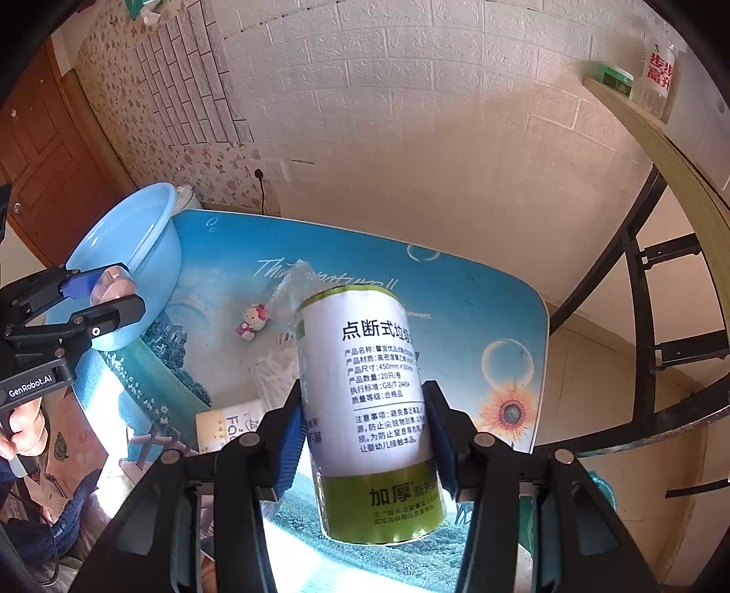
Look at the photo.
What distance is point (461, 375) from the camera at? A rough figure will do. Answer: 22 cm
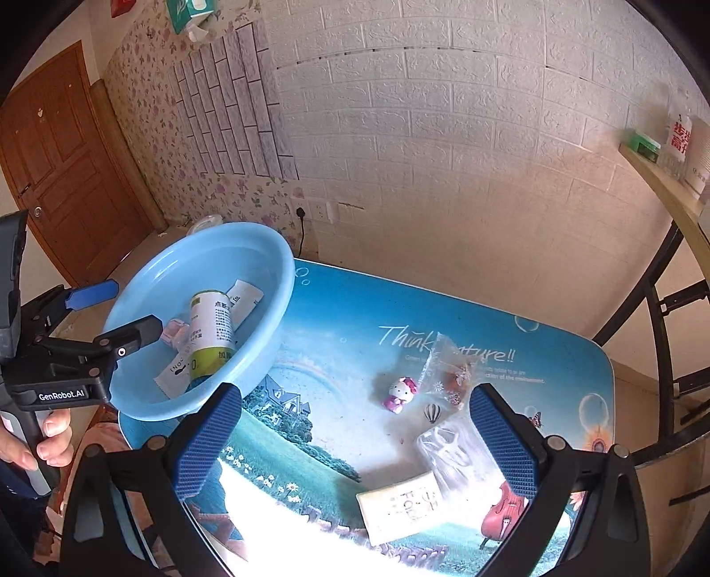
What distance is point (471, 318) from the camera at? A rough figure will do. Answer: 30 cm
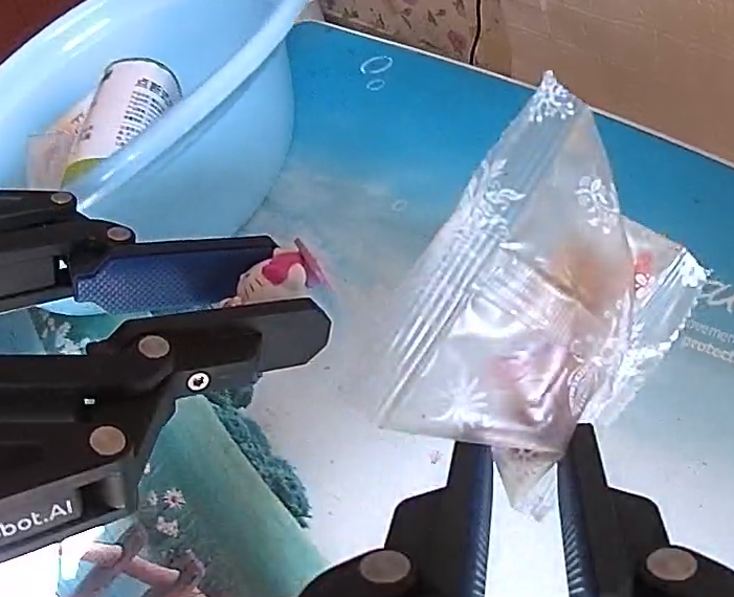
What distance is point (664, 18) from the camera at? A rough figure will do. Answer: 69 cm
